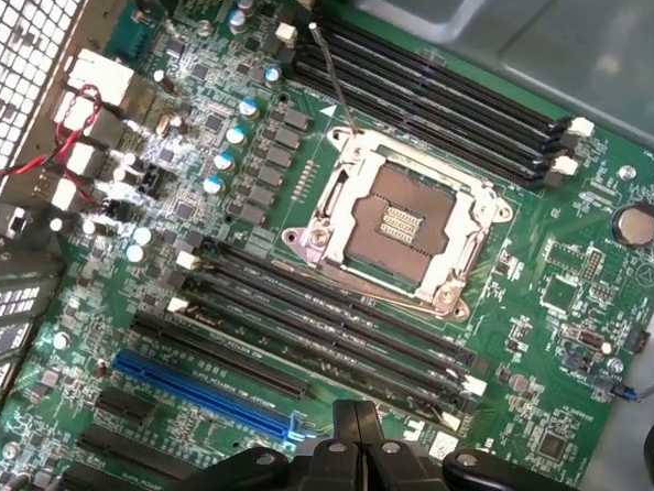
depth of the spot at pixel (285, 146): 0.217 meters
depth of the spot at pixel (519, 403): 0.224 meters
depth of the spot at pixel (53, 453): 0.210 meters
depth of the spot at pixel (370, 199): 0.218 meters
